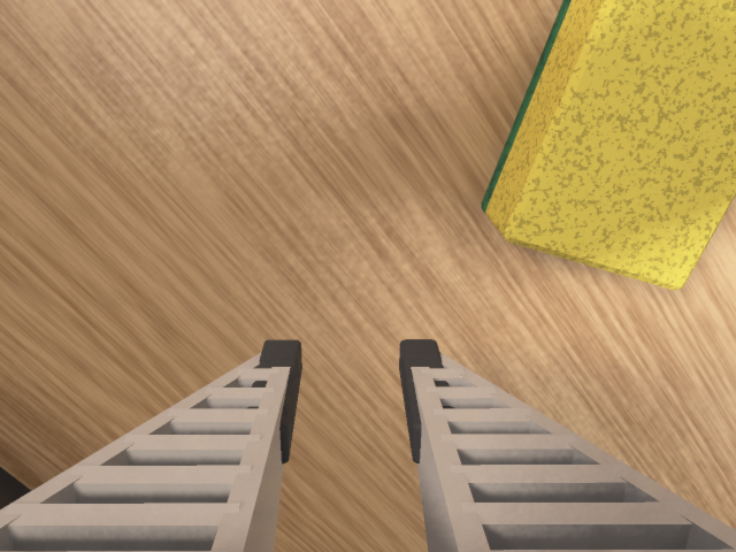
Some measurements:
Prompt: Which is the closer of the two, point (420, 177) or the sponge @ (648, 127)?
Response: The sponge @ (648, 127).

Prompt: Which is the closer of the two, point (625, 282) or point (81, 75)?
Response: Point (81, 75).

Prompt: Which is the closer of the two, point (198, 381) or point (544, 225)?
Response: Point (544, 225).

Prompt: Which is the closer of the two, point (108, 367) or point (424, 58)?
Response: Point (424, 58).

